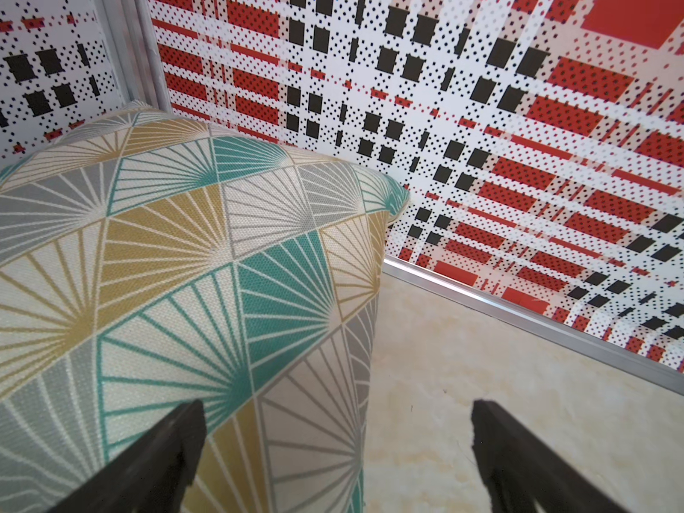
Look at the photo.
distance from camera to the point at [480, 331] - 0.403 metres
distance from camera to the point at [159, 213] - 0.186 metres
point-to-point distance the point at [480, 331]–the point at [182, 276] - 0.380 metres
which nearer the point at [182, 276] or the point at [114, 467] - The point at [114, 467]
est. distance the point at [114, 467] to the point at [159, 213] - 0.156 metres
